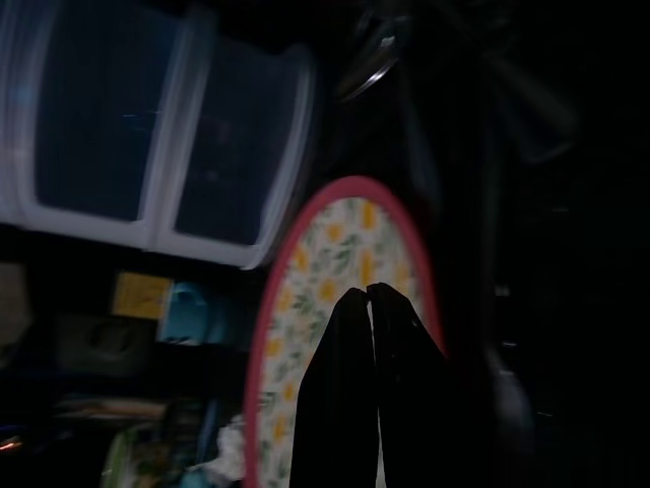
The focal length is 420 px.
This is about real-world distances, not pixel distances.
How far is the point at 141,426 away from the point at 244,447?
1.230 ft

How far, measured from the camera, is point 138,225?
1.104 ft

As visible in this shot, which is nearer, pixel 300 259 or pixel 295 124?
pixel 300 259

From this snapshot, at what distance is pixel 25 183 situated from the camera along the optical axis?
30.1cm

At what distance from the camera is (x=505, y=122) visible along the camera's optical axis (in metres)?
0.13

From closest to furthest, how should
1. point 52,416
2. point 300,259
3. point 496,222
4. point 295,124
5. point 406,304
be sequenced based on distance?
point 406,304, point 496,222, point 300,259, point 295,124, point 52,416

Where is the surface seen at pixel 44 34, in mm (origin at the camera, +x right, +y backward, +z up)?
(-189, -273, 136)

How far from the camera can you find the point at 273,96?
36.9 centimetres

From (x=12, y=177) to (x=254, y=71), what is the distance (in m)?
0.20

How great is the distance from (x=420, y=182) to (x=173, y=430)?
0.55 meters

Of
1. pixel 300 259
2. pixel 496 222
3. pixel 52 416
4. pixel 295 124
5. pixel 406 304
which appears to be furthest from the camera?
pixel 52 416

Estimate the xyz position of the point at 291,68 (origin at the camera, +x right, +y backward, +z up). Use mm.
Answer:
(-33, -376, 156)

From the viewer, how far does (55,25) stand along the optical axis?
0.28 metres

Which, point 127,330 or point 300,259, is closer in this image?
point 300,259

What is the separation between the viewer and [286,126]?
1.159 ft

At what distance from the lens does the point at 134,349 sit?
22.85 inches

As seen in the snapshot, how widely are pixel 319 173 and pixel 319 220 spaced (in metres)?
0.07

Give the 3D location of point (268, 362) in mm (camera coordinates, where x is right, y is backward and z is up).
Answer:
(-41, -285, -85)

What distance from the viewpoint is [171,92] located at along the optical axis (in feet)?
0.99

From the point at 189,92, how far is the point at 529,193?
0.26 metres

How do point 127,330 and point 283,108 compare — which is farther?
point 127,330

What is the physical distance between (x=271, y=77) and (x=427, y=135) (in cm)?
24.4

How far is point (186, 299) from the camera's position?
514mm
